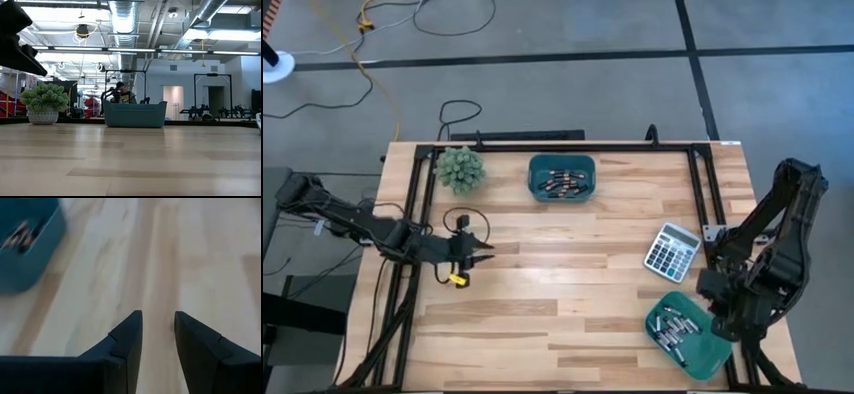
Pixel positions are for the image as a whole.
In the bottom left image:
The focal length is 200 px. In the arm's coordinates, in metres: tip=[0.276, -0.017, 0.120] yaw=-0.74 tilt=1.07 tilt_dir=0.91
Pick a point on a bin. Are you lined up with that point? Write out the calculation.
Bin: pixel (2, 237)
Going straight down, the gripper lands at: (168, 382)
Gap right in the picture: about -0.287 m
Gap up in the picture: about 0.250 m
Picture right, in the arm's axes = (cos(yaw), sin(yaw)) = (cos(-0.74), sin(-0.74)) = (0.738, -0.674)
Picture up, in the arm's axes = (-sin(yaw), cos(yaw)) = (0.674, 0.738)
Move = gap right * picture right + gap up * picture up = -0.287 * (0.738, -0.674) + 0.250 * (0.674, 0.738) = (-0.043, 0.378) m
New position = tip + move = (0.276, -0.017) + (-0.043, 0.378) = (0.233, 0.361) m
Distance to move = sqrt((-0.043)^2 + 0.378^2) = 0.380 m
Lined up (within 0.02 m)? 0.380 >= 0.02, so no
